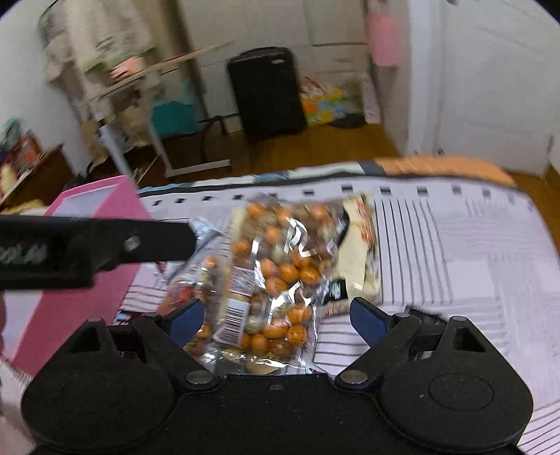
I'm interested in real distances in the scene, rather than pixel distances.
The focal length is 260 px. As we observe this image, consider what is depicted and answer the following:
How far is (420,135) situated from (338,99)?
0.63 m

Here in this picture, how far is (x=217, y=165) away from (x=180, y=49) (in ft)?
2.93

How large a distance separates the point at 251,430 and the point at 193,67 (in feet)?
5.41

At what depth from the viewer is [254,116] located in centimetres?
135.3

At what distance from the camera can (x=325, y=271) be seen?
210 mm

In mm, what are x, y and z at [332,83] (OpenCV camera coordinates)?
(347, -987, 1366)

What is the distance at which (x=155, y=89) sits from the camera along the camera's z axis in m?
1.36

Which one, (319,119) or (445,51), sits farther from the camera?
(319,119)

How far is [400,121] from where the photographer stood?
106.0 cm

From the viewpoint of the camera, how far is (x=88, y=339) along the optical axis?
68 mm

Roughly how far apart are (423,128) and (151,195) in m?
1.10

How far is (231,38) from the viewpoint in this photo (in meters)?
1.14

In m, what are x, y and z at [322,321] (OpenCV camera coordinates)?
(0.041, 0.070, 0.223)

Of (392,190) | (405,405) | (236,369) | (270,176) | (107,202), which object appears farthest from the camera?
(270,176)

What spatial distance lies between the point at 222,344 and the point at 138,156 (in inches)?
68.49

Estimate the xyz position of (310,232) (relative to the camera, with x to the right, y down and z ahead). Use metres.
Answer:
(0.028, -0.009, 0.214)

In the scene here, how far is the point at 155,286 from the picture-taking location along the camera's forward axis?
0.967 ft

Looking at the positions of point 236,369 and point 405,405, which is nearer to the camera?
point 405,405

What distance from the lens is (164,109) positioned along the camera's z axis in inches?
46.55

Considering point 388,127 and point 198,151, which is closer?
point 388,127

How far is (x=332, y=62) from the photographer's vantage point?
127.7 centimetres

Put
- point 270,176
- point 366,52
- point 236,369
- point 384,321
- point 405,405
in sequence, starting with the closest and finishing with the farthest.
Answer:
point 405,405 → point 384,321 → point 236,369 → point 270,176 → point 366,52

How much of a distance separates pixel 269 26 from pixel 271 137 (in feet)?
2.32
